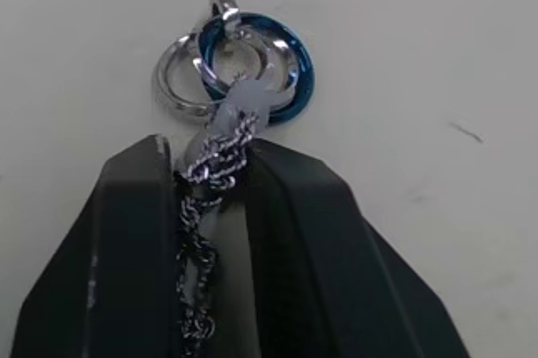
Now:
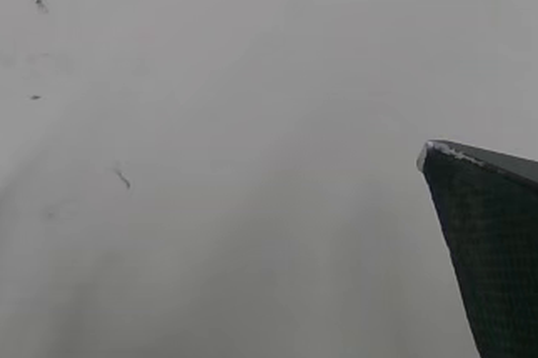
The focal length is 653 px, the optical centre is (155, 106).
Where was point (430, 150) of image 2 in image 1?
on the gripper
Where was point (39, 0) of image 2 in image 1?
out of view
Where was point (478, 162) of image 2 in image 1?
on the gripper
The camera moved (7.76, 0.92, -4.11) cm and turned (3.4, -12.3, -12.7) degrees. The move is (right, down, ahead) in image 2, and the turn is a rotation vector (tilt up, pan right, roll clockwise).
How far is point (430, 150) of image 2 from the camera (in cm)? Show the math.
In image 1: it moves with the camera, so can't triangulate
Depth ≈ 9.9 cm
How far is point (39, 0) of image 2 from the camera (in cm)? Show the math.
In image 1: out of view, so can't triangulate
Depth ≈ 16.7 cm
